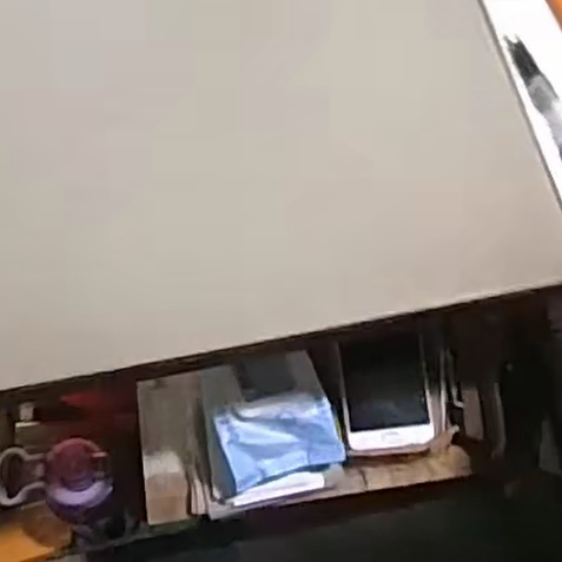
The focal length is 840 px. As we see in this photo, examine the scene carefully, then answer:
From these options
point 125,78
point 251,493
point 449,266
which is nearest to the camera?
point 449,266

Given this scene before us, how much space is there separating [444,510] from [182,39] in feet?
1.783

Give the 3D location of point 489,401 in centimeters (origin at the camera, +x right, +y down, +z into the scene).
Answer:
(17.5, 10.1, 69.7)

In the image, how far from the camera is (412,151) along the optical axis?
556 mm

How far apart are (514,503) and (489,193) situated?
41.8 centimetres

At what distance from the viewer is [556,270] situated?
495mm

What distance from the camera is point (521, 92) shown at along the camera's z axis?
565 millimetres

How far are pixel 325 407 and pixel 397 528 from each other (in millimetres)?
319

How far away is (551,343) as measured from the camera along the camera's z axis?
0.693 meters

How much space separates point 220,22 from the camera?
802mm

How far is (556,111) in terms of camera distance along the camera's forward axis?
55.3 centimetres

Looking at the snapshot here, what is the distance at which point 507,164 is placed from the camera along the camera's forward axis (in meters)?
0.542

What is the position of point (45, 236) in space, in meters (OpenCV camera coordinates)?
(-0.214, -0.040, 0.763)

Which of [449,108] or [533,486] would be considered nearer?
[449,108]

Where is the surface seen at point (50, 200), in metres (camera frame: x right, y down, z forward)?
(-0.210, -0.072, 0.764)

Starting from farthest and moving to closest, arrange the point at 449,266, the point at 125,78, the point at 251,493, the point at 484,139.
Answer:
the point at 125,78
the point at 251,493
the point at 484,139
the point at 449,266

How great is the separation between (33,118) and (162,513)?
0.364 meters

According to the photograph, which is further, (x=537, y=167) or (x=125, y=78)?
(x=125, y=78)

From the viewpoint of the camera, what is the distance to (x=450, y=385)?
27.86 inches

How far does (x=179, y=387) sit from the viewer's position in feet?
2.360

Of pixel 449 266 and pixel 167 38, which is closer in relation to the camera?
pixel 449 266

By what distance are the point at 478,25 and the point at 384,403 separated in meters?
0.302
